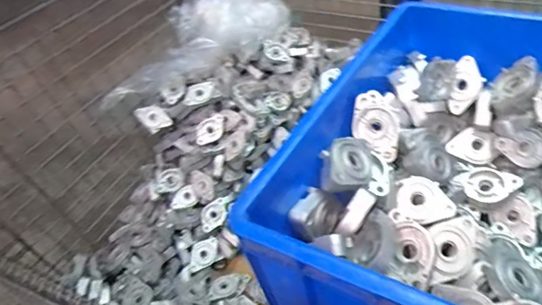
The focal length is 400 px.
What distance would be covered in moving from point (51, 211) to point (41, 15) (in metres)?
0.48

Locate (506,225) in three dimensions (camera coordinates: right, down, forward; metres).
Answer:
(0.365, 0.115, 0.570)

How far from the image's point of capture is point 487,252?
0.48m

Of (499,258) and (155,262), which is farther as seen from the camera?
(155,262)

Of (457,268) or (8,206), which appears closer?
(457,268)

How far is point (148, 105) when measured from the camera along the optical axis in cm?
122.1

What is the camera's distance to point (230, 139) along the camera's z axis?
3.960 feet

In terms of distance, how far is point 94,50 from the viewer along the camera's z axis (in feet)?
3.58

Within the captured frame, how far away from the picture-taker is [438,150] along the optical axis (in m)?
0.56

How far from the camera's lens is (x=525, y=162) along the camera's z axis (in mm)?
584

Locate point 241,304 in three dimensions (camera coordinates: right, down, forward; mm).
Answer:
(-68, 399, 1100)

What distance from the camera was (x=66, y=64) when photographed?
1.05 metres

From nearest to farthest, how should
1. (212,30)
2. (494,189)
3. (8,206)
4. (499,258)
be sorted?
(499,258), (494,189), (8,206), (212,30)

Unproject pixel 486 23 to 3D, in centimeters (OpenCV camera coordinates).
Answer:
(38.1, -22.9, 63.5)

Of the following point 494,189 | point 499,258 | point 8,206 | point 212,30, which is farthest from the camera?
point 212,30

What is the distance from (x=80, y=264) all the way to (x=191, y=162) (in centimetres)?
38.6

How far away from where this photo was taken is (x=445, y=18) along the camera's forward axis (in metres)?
0.66

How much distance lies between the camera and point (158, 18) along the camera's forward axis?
4.016 ft

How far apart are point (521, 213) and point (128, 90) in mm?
982

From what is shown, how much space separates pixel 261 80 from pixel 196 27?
25.3cm

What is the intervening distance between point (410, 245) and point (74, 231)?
985mm

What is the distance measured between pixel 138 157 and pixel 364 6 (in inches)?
33.04

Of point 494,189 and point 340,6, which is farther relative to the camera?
point 340,6
